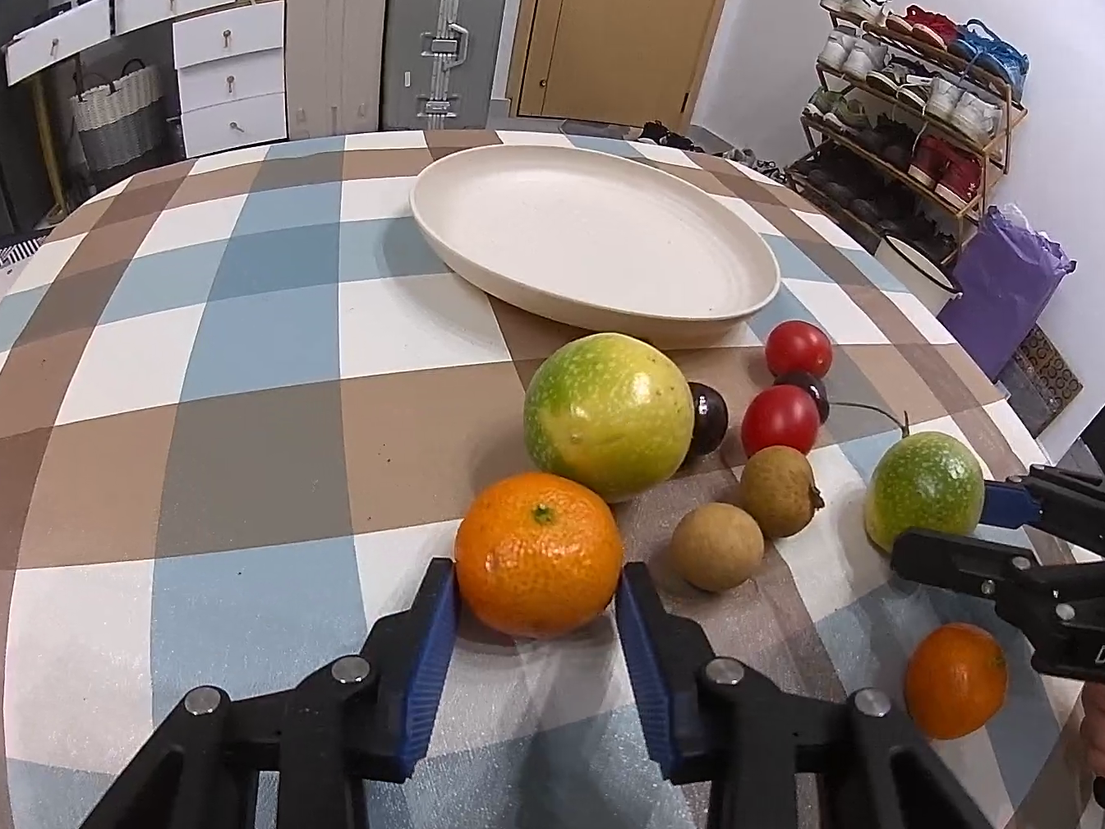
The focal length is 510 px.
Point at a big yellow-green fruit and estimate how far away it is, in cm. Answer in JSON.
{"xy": [608, 417], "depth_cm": 15.4}
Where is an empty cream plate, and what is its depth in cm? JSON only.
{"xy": [593, 241], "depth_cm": 33.3}
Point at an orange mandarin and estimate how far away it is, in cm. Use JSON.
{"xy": [540, 553], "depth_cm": 12.8}
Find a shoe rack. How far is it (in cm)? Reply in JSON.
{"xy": [913, 117], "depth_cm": 122.4}
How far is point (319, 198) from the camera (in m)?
0.338
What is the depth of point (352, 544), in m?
0.173
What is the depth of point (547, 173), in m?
0.387
